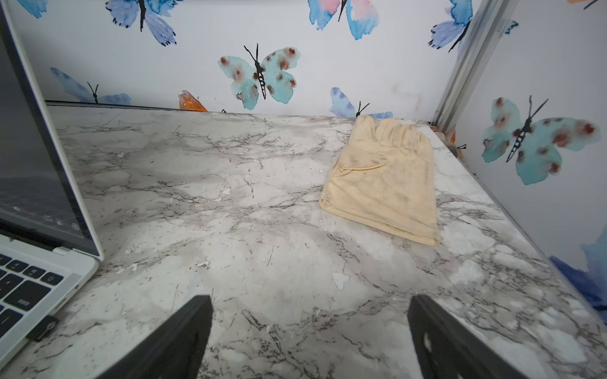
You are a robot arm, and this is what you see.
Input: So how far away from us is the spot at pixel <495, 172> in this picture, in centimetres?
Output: 35.0 centimetres
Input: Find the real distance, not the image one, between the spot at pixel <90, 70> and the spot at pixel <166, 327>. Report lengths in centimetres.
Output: 57.0 centimetres
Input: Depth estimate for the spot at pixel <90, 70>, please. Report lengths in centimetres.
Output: 41.7 centimetres
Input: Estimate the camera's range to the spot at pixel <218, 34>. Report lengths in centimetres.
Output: 37.4 centimetres
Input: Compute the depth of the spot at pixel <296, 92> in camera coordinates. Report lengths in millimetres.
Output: 424 millimetres
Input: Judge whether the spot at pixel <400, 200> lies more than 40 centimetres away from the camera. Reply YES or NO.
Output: NO
